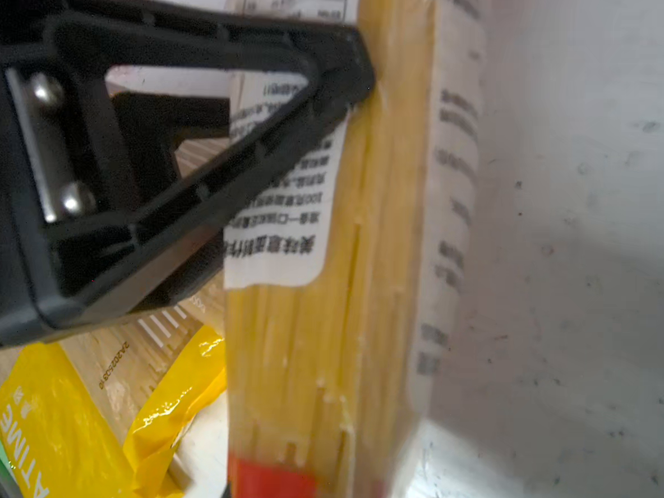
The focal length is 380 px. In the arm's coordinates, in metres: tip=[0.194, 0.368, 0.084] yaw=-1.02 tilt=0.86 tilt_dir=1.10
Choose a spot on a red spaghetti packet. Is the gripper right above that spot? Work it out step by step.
Red spaghetti packet: pixel (273, 495)
Spot straight below the gripper: (382, 419)
Gap right in the image: about 0.014 m, after correcting for the viewing angle (in raw pixels, the point is left of the landing spot)
Gap up in the image: about 0.004 m
Image right, in the arm's axes = (cos(yaw), sin(yaw)) = (cos(-1.02), sin(-1.02)) = (0.523, -0.852)
Image up, in the arm's axes = (-sin(yaw), cos(yaw)) = (0.852, 0.523)
Move = gap right * image right + gap up * image up = 0.014 * (0.523, -0.852) + 0.004 * (0.852, 0.523) = (0.011, -0.010) m
New position = tip + move = (0.194, 0.368) + (0.011, -0.010) = (0.205, 0.358) m
Distance to move = sqrt(0.011^2 + (-0.010)^2) = 0.015 m
Lined up (within 0.02 m)? 0.015 < 0.02, so yes
